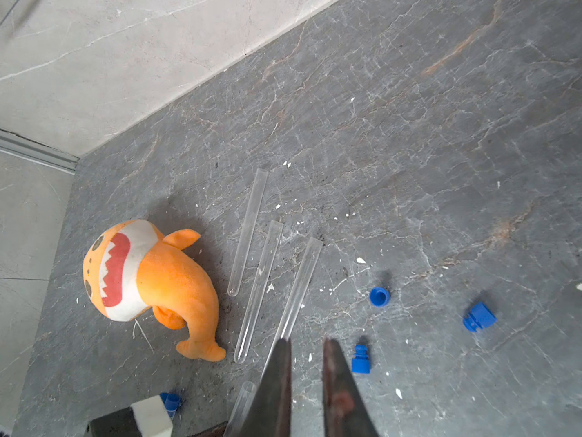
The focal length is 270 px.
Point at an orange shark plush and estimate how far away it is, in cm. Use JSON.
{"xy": [139, 271], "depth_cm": 32.1}
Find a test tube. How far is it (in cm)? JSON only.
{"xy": [275, 227], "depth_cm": 32.5}
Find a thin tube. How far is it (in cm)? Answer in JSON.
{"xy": [262, 174], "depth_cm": 36.1}
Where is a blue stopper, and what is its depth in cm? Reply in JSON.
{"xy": [479, 319], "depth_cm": 20.2}
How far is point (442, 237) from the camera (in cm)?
24.0
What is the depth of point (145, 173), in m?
0.516
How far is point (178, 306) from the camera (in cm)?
31.4
